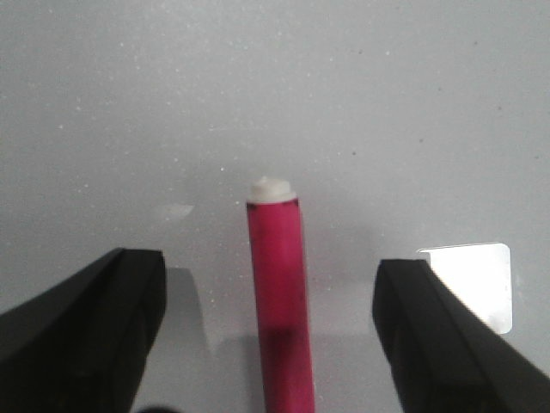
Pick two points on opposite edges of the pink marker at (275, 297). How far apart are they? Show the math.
Actual span ≈ 1.5 cm
Endpoints: (255, 299), (306, 294)
Span in the image = √((306 - 255)² + (299 - 294)²) = 51 px
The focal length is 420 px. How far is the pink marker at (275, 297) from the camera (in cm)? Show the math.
Depth = focal length × actual span / span in the image = 420 × 1.5 / 51 = 12.4 cm
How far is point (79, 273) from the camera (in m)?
0.093
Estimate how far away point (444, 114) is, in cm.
12.9
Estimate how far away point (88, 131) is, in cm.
12.9
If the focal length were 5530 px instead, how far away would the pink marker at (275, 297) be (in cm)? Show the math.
Depth = focal length × actual span / span in the image = 5530 × 1.5 / 51 = 162.6 cm
